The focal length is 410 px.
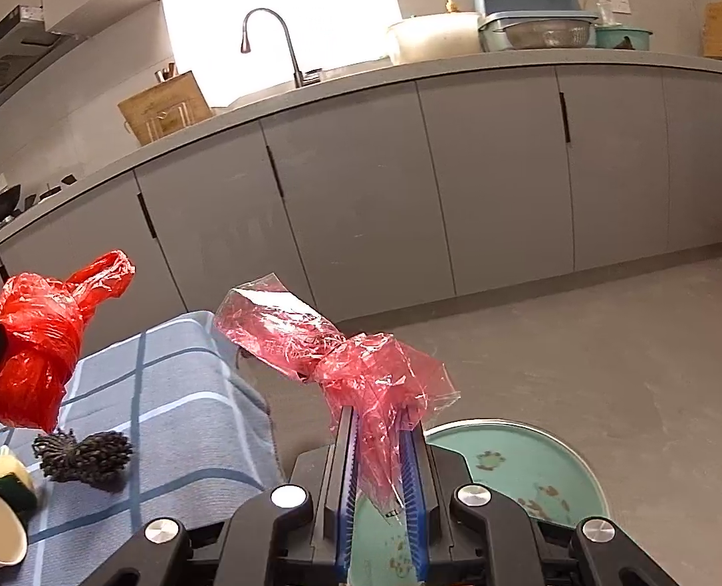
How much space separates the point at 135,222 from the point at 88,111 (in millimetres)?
918

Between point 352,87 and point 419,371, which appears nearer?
point 419,371

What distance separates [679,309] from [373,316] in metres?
0.990

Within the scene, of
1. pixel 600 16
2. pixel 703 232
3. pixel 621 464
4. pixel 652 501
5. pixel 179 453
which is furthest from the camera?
pixel 703 232

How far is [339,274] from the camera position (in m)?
1.213

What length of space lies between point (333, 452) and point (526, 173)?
1.147 meters

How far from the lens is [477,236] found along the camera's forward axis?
1.156 m

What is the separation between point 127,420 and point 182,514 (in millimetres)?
155

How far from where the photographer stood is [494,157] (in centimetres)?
105.4

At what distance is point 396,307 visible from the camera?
1.263 m

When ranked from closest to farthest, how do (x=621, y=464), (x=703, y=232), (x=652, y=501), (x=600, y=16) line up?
(x=652, y=501), (x=621, y=464), (x=600, y=16), (x=703, y=232)

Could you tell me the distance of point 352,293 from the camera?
1243 millimetres

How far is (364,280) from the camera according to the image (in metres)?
1.223

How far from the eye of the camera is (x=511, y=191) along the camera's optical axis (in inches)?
42.97

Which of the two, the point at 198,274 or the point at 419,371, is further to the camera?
the point at 198,274

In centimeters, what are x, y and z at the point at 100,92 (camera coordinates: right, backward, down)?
(-119.5, -143.7, -93.6)

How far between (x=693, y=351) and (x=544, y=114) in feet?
2.532

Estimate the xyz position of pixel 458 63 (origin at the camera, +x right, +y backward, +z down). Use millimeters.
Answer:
(248, -935, -606)

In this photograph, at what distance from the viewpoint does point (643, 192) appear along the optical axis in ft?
3.495

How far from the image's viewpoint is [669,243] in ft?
3.724

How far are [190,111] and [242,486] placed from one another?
152.4cm

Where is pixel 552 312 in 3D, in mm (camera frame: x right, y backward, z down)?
(590, -1173, 55)

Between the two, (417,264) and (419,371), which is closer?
(419,371)
